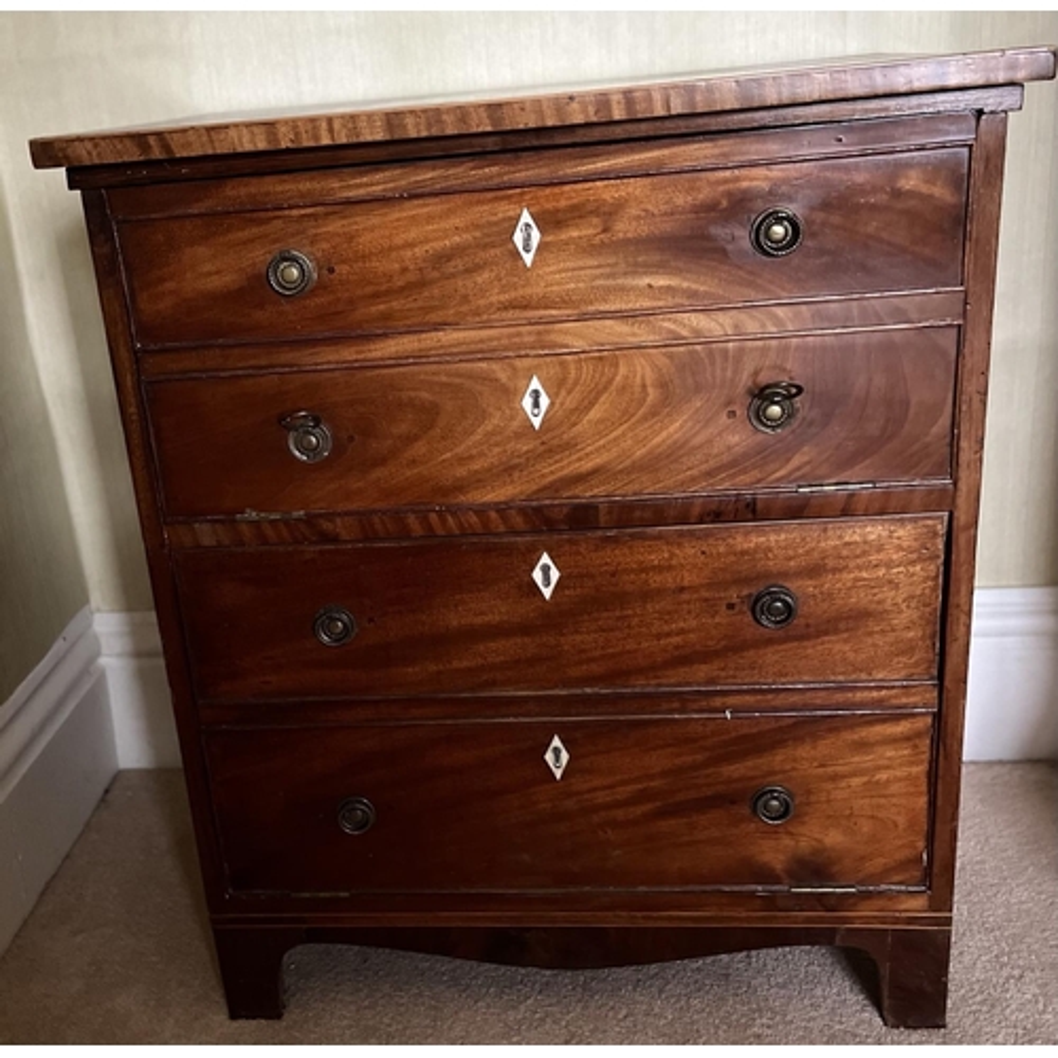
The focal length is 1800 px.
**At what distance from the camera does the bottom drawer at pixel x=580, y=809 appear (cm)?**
~136.1 cm

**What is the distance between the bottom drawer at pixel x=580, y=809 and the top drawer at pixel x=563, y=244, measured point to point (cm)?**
~43.0 cm

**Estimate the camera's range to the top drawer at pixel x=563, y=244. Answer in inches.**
~48.0 in

